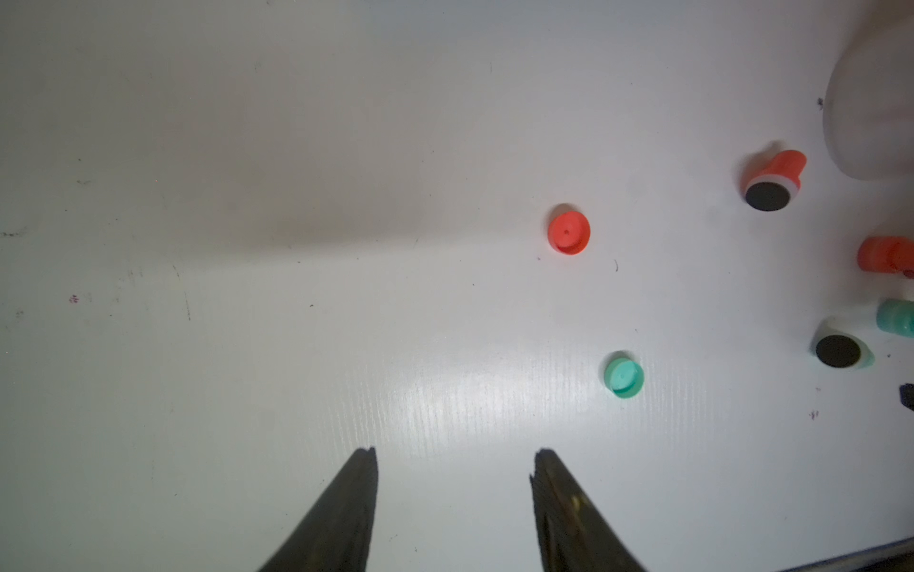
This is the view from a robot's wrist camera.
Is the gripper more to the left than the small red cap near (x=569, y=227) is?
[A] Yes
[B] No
A
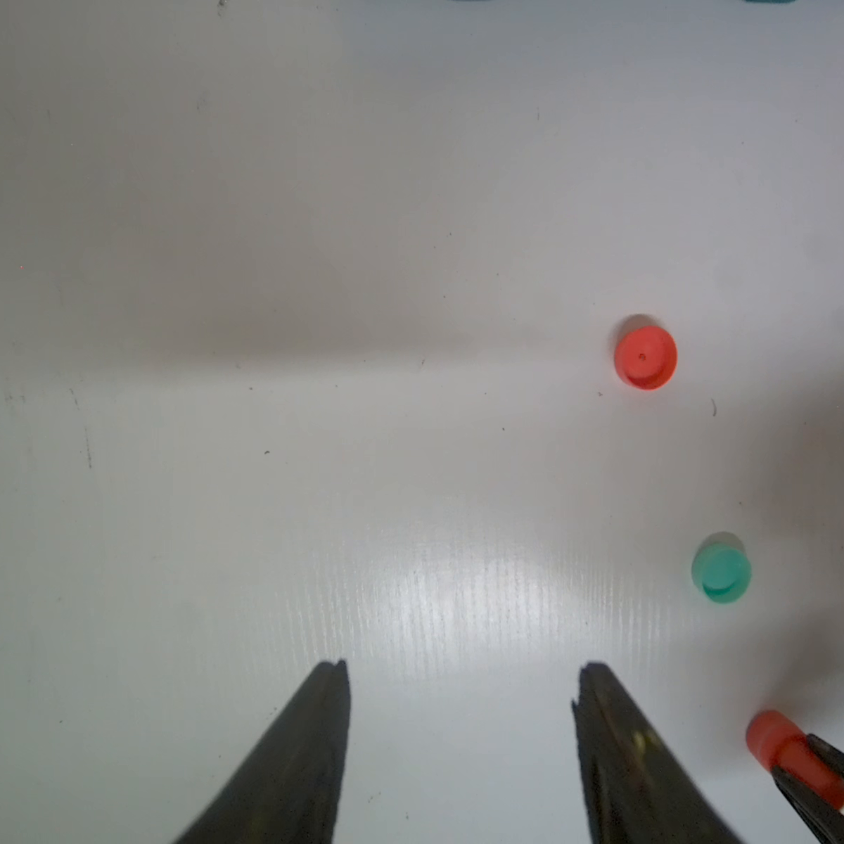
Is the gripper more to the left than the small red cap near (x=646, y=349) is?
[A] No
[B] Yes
B
